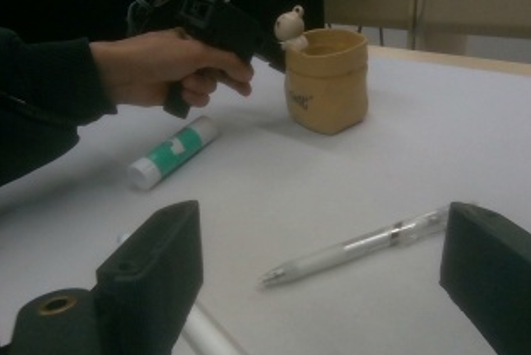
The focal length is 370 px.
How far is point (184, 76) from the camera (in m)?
0.329
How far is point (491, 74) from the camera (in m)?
0.414
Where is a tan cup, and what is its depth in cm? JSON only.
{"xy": [326, 68], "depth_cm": 31.8}
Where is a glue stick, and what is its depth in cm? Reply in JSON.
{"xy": [177, 150], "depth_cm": 33.5}
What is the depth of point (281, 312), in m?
0.203
